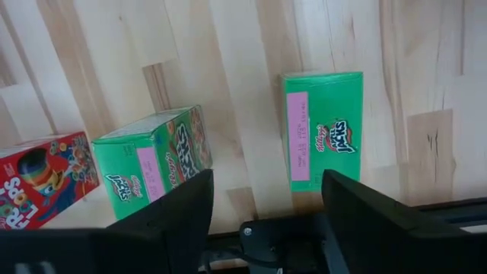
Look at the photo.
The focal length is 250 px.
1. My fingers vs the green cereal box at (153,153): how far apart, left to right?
71 mm to the left.
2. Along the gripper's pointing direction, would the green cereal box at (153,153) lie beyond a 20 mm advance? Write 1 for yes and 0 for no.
1
